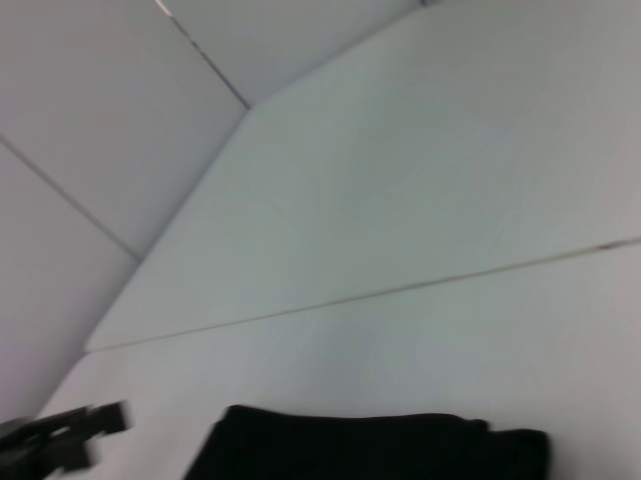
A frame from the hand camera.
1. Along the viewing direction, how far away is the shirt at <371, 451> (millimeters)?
367 millimeters
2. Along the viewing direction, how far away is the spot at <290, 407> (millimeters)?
452 millimeters
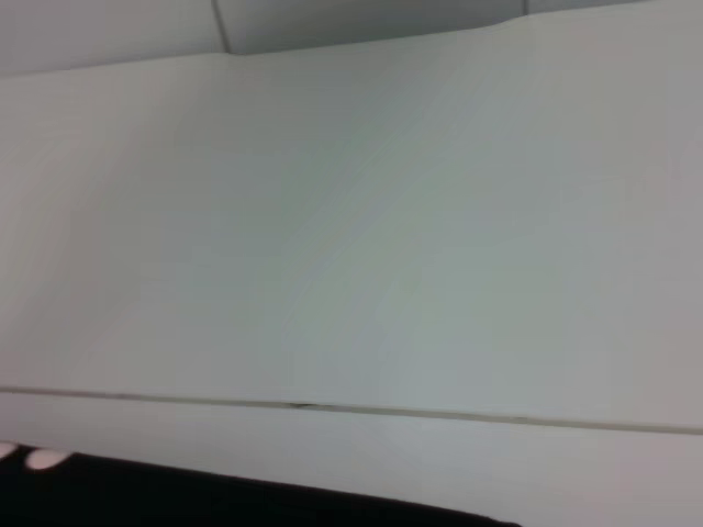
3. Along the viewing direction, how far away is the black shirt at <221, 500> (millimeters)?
326 millimeters
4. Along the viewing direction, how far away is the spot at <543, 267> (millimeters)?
424 millimeters
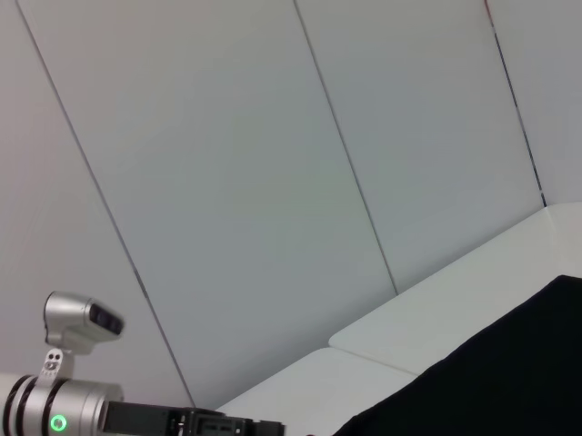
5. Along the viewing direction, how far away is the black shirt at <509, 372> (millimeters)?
589 millimeters
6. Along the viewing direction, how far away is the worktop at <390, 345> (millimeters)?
769 millimeters
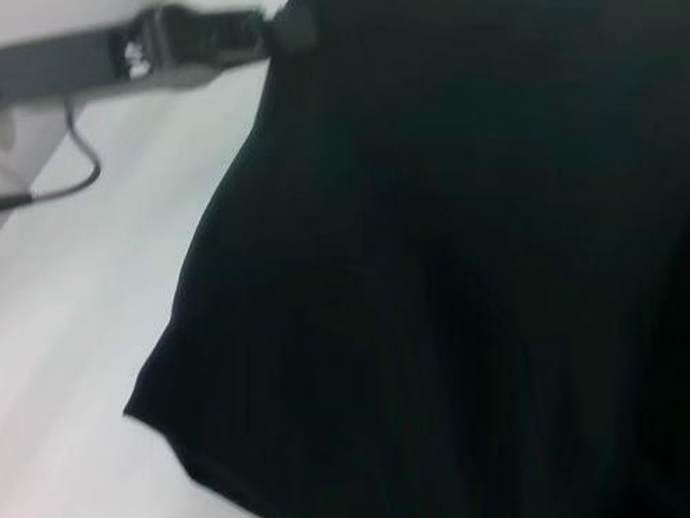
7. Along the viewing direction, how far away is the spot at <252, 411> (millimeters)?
365 millimeters
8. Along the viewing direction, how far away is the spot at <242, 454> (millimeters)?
354 millimeters
